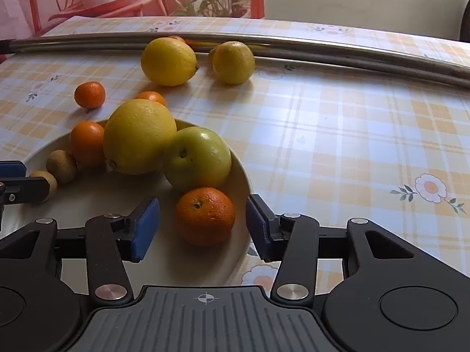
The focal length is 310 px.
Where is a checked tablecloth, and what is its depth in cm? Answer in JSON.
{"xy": [361, 138], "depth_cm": 24.8}
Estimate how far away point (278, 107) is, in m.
0.297
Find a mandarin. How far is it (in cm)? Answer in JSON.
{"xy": [205, 215], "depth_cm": 17.4}
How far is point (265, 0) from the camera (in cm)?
132.4
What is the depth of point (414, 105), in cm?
27.1
